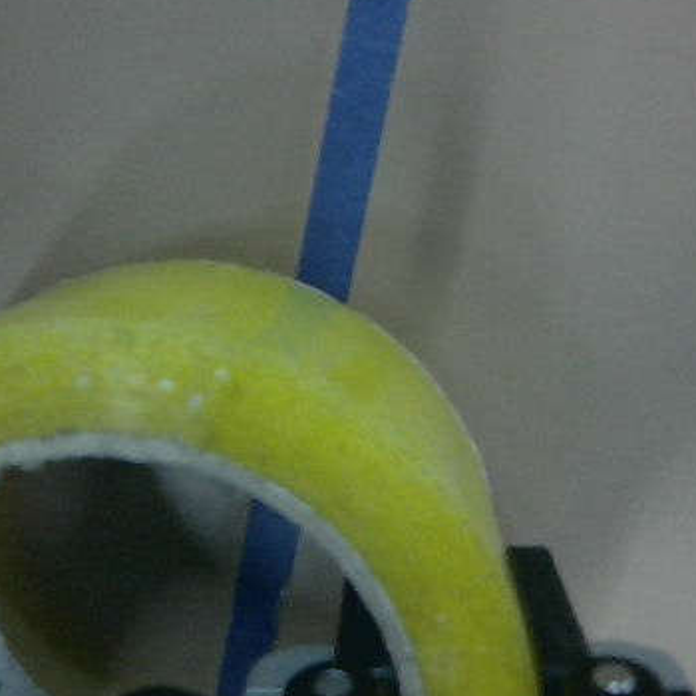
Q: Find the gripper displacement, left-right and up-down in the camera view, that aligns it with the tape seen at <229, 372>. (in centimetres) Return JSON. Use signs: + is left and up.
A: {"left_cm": 3.0, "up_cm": 5.2}
